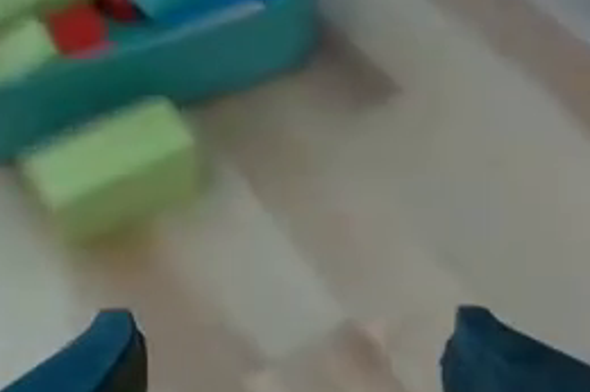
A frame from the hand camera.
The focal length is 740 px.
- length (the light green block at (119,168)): 6.3 centimetres
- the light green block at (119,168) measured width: 4.2 centimetres
